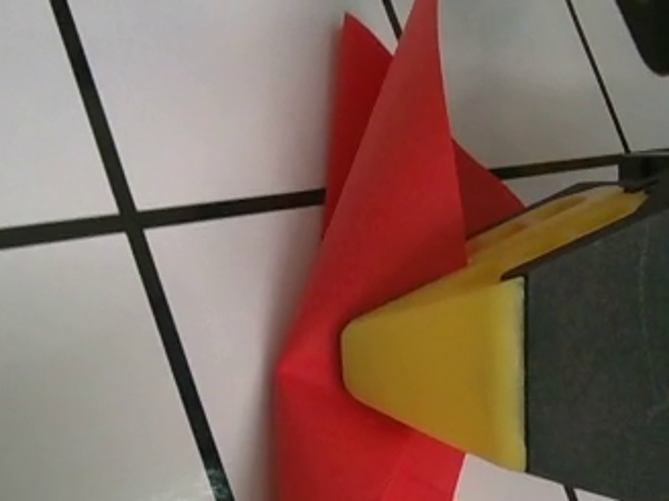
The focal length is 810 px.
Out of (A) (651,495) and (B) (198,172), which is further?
(B) (198,172)

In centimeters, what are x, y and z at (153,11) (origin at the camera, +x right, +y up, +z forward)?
(-3.9, 5.1, 17.7)

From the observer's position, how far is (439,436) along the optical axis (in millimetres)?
148

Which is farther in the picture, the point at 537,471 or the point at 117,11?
the point at 117,11

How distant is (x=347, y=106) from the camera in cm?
20.3

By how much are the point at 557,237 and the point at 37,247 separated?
0.308 ft

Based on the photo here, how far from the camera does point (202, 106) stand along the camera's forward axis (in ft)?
0.58

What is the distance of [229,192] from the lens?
0.17 meters

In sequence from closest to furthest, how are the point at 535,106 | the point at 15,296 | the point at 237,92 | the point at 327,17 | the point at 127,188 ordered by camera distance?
1. the point at 15,296
2. the point at 127,188
3. the point at 237,92
4. the point at 327,17
5. the point at 535,106

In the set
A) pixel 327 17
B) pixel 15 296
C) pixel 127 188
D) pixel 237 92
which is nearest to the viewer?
pixel 15 296

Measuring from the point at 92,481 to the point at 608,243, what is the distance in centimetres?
9.5

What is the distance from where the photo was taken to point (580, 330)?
13.8 centimetres

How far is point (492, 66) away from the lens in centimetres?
25.6

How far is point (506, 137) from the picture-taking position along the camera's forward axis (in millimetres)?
247

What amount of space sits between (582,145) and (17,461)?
21.1 centimetres

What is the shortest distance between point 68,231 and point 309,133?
69 mm

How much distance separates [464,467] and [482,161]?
90mm

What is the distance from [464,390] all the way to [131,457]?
6.0 centimetres

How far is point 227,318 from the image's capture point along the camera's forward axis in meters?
0.16

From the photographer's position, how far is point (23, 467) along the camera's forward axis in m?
0.12

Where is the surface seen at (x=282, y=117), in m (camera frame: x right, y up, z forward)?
(-0.012, 0.030, 0.190)

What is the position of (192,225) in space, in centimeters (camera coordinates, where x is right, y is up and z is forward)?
(-2.9, 0.5, 16.4)

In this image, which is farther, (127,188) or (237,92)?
(237,92)
